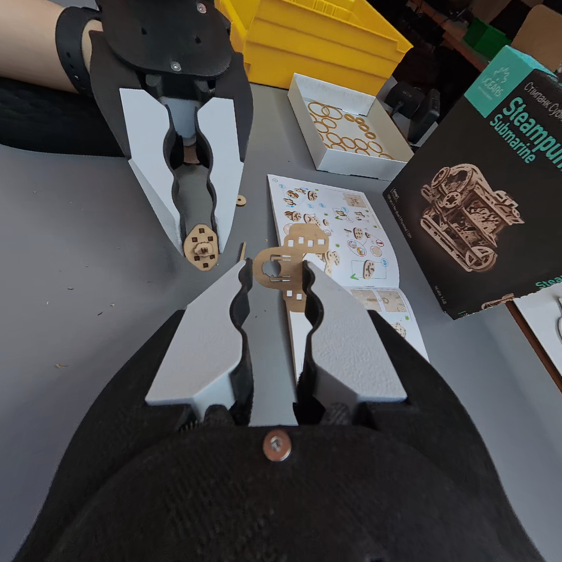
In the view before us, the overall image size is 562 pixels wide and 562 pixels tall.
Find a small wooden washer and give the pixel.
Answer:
[241,200]

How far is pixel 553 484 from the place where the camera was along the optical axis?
21.4 centimetres

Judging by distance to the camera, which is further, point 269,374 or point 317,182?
point 317,182

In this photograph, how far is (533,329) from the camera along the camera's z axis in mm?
305

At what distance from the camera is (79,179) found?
21.2cm

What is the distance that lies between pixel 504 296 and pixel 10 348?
383mm

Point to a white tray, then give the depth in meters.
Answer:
(359,165), 0.336 meters

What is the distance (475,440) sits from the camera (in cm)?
5.4

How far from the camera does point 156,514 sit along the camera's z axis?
41 mm

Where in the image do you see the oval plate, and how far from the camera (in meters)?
(200,243), 0.154 meters

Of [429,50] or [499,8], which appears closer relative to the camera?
[429,50]

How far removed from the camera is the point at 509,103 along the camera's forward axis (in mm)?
207

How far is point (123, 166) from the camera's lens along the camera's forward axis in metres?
0.233

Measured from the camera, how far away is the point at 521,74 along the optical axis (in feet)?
0.653

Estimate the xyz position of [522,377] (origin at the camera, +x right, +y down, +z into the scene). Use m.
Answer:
(0.270, 0.108, 0.264)

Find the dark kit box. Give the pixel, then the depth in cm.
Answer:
[471,212], 24.1 cm

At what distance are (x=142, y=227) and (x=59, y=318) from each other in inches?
3.64

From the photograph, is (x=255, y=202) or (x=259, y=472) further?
(x=255, y=202)

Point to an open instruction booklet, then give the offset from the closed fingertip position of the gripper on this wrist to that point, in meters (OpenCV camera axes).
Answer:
(359,231), offset (0.094, -0.046, 0.126)

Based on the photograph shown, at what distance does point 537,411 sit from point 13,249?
0.495 metres

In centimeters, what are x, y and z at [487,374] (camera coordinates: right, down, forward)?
(22.0, 10.0, 25.1)

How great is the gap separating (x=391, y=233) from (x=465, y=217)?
8.3cm

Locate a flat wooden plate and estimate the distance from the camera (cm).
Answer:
(291, 273), 15.0 cm
